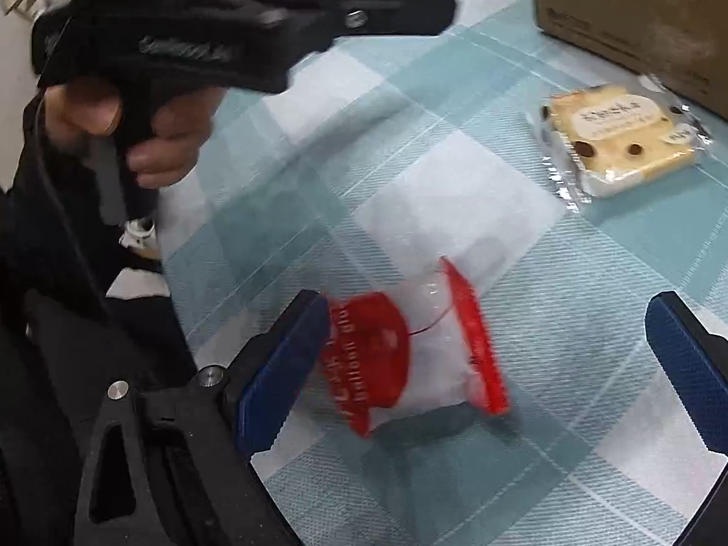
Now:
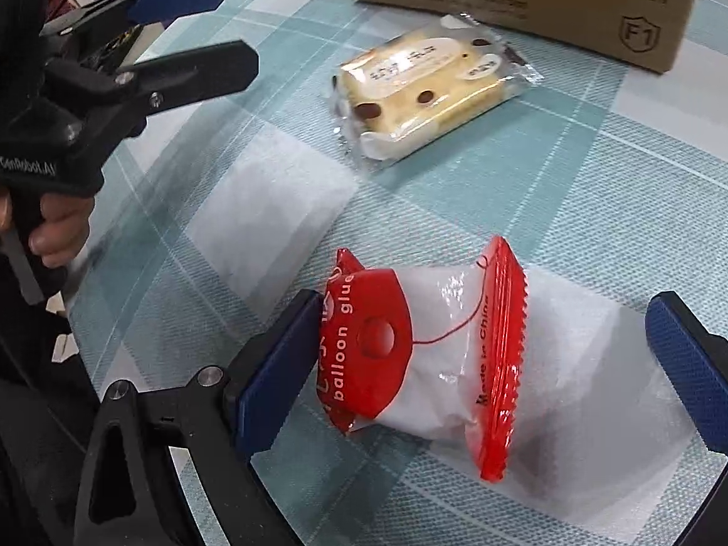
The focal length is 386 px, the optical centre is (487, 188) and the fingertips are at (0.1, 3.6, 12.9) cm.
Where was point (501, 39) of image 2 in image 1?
[688, 110]
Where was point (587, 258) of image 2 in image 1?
out of view
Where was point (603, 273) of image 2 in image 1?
out of view
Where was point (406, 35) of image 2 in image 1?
[609, 85]
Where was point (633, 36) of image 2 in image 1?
out of view
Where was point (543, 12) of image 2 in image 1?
[722, 93]
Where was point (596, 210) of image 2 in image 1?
out of view
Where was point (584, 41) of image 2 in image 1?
out of view
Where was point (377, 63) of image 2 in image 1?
[587, 105]
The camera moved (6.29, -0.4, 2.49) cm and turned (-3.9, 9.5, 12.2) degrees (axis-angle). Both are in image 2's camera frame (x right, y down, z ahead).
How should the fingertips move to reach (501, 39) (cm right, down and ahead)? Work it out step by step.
Same point in image 1: (688, 110)
Lens distortion: too large to triangulate
Depth ≈ 18.7 cm
Right of the camera ≈ 0.7 cm
Down from the camera ≈ -7.6 cm
From the fingertips = (right, down, depth) - fingertips = (0.7, -7.6, 18.7) - (0.1, 3.6, 12.9) = (0.6, -11.2, 5.8) cm
Would the fingertips close on that exact spot? no
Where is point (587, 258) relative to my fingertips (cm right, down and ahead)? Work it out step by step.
Same point in image 1: out of view, so can't triangulate
Depth ≈ 14.0 cm
Right of the camera ≈ 3.8 cm
Down from the camera ≈ 2.6 cm
From the fingertips = (right, down, depth) - fingertips = (3.8, 2.6, 14.0) - (0.1, 3.6, 12.9) = (3.7, -1.0, 1.1) cm
Would the fingertips close on that exact spot? maybe
